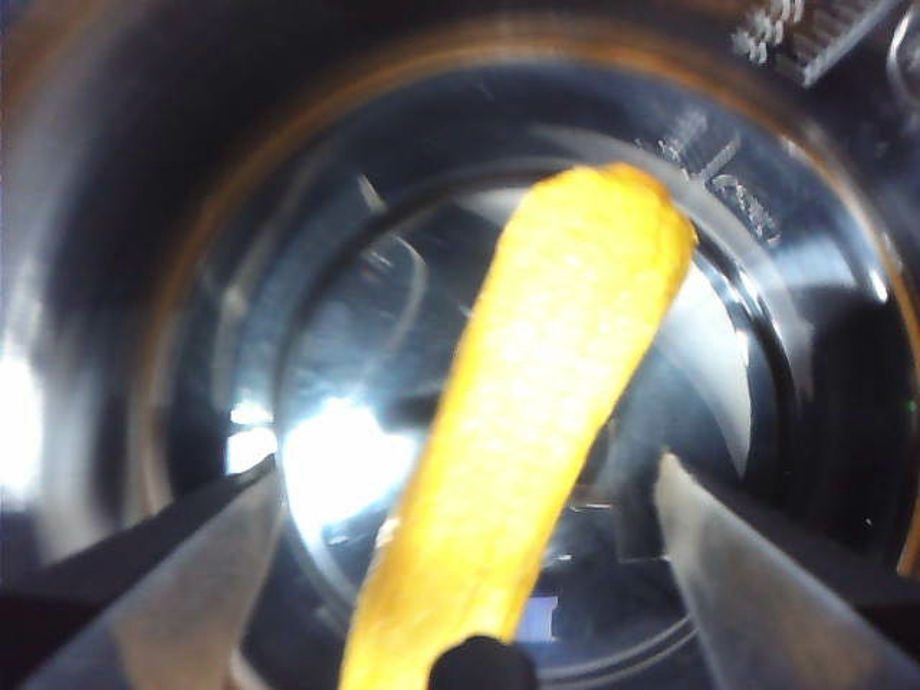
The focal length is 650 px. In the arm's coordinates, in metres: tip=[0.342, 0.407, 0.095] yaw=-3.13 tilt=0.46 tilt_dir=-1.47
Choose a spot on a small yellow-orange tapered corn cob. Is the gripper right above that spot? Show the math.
Small yellow-orange tapered corn cob: pixel (539, 417)
Where the gripper would land: (470, 468)
Error right in the image ~ 0.013 m
Error up in the image ~ 0.012 m
Image right, in the arm's axes = (cos(yaw), sin(yaw)) = (cos(-3.13), sin(-3.13)) = (-1.000, -0.012)
Image up, in the arm's axes = (-sin(yaw), cos(yaw)) = (0.012, -1.000)
Move = error right * image right + error up * image up = 0.013 * (-1.000, -0.012) + 0.012 * (0.012, -1.000) = (-0.013, -0.012) m
Goal = tip + move = (0.342, 0.407) + (-0.013, -0.012) = (0.329, 0.395) m
Distance to move = sqrt((-0.013)**2 + (-0.012)**2) = 0.018 m
Lined up (within 0.02 m)? 0.018 < 0.02, so yes
